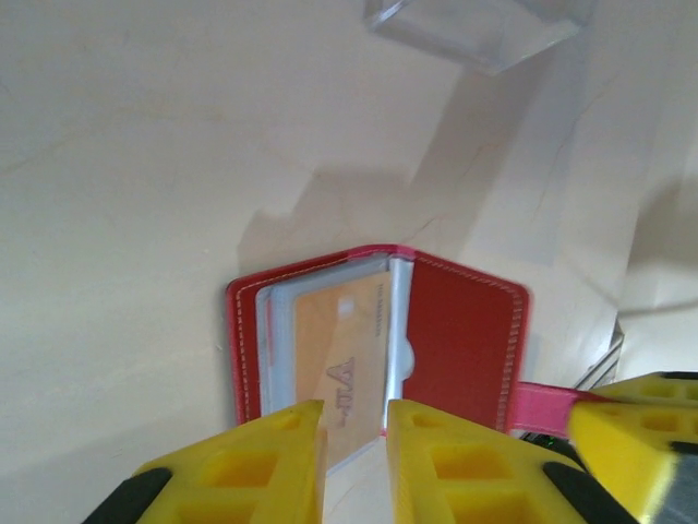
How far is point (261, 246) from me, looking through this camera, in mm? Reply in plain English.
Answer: Point (261, 246) has a depth from the camera of 155 mm.
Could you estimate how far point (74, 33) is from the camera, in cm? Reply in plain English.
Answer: The depth of point (74, 33) is 10.3 cm.
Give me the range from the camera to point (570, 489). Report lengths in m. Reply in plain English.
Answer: Looking through the camera, point (570, 489) is about 0.058 m away.
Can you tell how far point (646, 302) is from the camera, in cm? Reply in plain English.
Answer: Point (646, 302) lies at roughly 61.2 cm from the camera.
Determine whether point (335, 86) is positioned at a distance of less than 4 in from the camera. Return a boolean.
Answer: false
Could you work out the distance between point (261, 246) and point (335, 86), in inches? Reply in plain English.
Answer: From point (261, 246) to point (335, 86) it is 2.6 in.
